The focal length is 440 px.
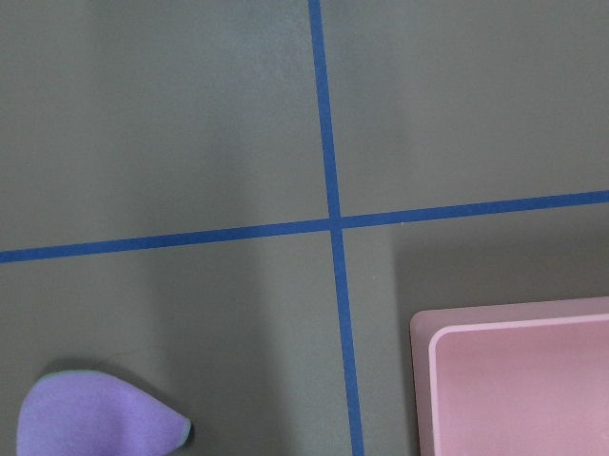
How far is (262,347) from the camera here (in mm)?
378

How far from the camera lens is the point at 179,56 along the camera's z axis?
38.3 centimetres

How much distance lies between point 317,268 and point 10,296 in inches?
10.58

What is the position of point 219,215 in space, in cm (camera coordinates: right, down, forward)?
(-7.5, -1.0, 38.0)

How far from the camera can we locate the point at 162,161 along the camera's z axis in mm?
382

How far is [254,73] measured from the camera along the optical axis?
0.381m

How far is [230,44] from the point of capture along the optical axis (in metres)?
0.382

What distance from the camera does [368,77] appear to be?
37.9 cm

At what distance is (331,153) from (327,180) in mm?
24

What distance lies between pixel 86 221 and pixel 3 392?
0.167 m

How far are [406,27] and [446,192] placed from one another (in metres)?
0.147

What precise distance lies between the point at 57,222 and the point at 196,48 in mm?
194

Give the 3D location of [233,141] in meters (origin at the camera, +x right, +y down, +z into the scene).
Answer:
(-0.062, -0.074, 0.381)

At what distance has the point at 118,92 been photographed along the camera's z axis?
0.383m

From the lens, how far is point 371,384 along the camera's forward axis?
1.230 ft

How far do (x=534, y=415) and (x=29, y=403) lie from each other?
41.3 cm

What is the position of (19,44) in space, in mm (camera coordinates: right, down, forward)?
(-252, -161, 386)

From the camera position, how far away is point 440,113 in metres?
0.377
